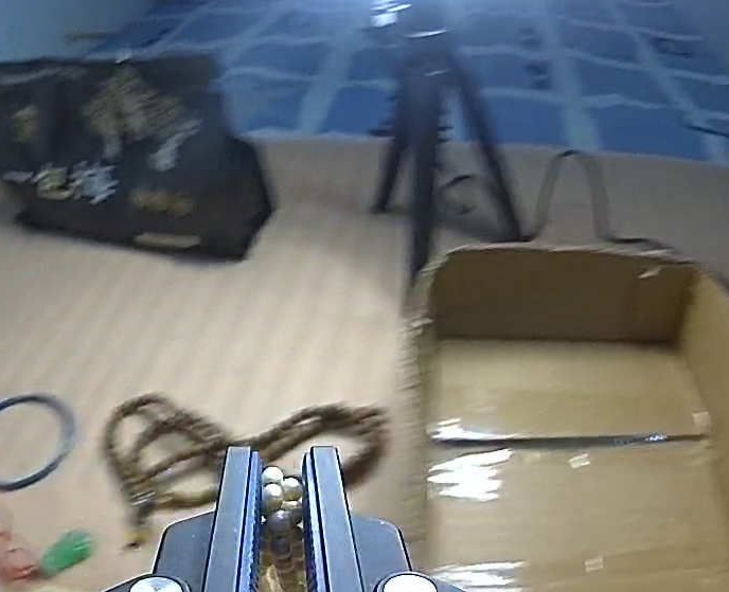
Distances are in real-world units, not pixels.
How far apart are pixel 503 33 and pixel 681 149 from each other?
38.3 centimetres

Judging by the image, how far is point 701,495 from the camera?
0.29 metres

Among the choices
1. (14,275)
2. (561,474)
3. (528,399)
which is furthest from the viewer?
(14,275)

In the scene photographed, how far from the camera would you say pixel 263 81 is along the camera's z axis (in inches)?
29.38

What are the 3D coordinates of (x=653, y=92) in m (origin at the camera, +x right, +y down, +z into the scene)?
(0.361, -0.246, 0.721)

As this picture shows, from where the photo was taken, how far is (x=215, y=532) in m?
0.09

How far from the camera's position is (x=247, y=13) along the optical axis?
987 millimetres

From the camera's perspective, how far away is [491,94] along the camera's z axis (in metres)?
0.70

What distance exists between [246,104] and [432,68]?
377 mm

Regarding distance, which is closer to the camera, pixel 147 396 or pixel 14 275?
pixel 147 396

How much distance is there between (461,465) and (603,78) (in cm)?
61.6

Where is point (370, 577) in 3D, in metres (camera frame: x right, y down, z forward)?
(0.002, 0.039, 0.085)

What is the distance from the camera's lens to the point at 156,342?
0.39 metres

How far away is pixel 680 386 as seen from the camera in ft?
1.12

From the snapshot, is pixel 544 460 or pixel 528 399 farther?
pixel 528 399

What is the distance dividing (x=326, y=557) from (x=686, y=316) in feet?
1.09

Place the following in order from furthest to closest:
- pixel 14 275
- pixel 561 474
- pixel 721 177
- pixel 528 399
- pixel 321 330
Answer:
pixel 721 177 → pixel 14 275 → pixel 321 330 → pixel 528 399 → pixel 561 474

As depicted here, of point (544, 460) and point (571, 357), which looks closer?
point (544, 460)

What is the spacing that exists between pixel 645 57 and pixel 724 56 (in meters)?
0.85

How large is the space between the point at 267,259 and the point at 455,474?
21.8 cm

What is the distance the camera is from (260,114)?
66.6cm

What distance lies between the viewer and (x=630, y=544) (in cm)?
27.3

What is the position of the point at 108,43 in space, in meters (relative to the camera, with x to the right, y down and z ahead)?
(-0.413, -0.421, 0.961)
